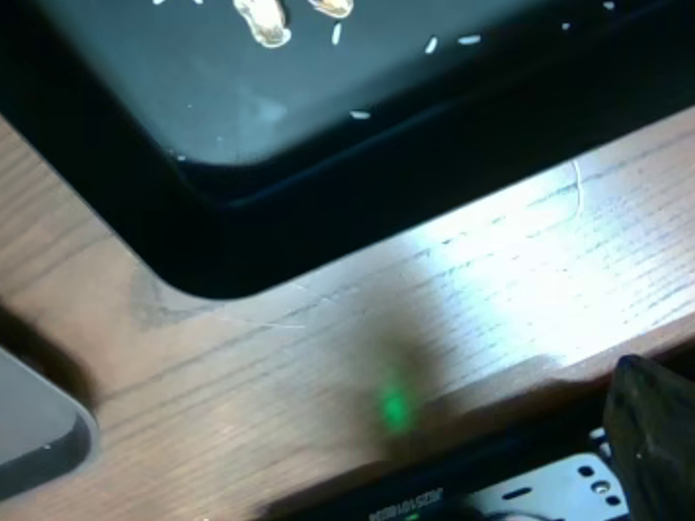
the black tray at x=194, y=127 fingertip range:
13.9 centimetres
